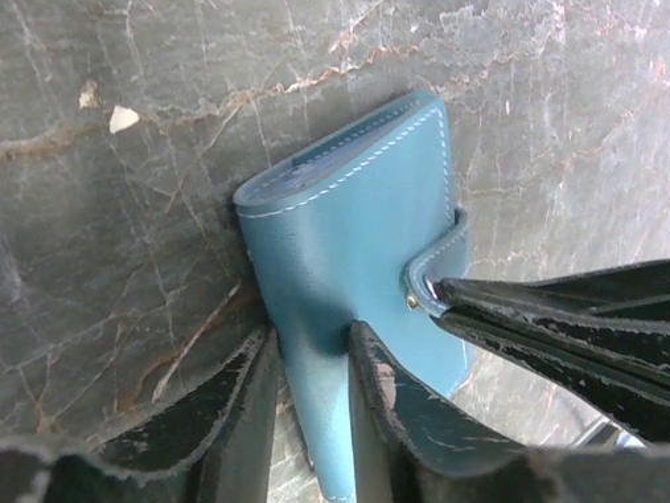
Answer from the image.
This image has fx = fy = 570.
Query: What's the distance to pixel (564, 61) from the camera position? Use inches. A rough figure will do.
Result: About 10 inches.
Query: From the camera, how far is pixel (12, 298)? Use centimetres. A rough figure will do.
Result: Maybe 10 centimetres.
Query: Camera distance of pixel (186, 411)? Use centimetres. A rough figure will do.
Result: 9 centimetres or so.
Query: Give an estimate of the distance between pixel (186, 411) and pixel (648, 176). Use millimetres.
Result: approx 415 millimetres
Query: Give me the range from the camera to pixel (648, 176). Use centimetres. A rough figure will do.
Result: Its depth is about 41 centimetres.
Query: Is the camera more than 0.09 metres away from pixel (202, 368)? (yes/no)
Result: yes
